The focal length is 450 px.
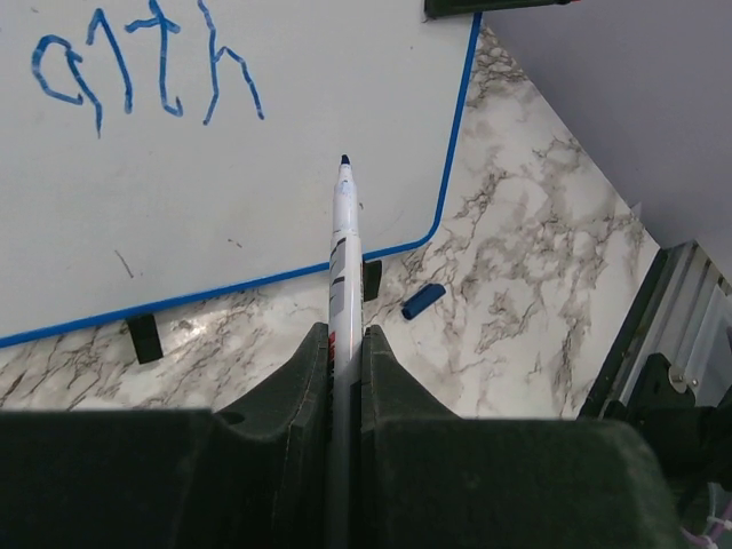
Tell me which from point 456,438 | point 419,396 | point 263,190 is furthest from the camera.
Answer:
point 263,190

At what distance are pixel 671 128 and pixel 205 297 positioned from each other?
56.6 centimetres

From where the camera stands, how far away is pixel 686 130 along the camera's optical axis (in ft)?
1.72

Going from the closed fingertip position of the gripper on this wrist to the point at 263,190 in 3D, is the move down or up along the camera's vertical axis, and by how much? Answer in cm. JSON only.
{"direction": "up", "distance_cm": 6.8}

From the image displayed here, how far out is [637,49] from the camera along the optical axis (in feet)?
1.66

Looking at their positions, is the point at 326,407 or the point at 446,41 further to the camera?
the point at 446,41

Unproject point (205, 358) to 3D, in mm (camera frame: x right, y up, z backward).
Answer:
(-100, -48, -271)

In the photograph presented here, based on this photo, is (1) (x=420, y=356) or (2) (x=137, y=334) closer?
(2) (x=137, y=334)

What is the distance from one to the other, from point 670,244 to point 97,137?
67.9 cm

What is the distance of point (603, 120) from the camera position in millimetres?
569

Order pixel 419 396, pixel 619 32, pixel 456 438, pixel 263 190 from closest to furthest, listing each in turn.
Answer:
pixel 456 438, pixel 419 396, pixel 263 190, pixel 619 32

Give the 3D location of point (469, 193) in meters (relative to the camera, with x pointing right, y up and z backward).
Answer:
(0.096, 0.082, -0.428)

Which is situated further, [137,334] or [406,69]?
[406,69]

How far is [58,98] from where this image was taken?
17.7 cm

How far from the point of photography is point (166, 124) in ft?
0.67

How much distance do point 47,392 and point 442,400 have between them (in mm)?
251

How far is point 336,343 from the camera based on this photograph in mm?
123

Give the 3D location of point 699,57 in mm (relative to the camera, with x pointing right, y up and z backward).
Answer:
(356, 240, -478)

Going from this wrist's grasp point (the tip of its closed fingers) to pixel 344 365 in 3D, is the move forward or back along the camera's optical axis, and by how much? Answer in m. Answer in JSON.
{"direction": "back", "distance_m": 0.031}

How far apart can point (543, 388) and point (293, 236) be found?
0.27m

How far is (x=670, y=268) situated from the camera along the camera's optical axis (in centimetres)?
56.7

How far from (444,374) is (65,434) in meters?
0.33

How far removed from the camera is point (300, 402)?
8.5cm

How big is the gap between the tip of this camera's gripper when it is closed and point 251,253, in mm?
133

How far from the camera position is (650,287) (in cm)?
52.8

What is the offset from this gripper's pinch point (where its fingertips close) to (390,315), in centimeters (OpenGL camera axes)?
(2.3, -0.8, -19.5)

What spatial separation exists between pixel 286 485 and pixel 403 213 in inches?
10.20
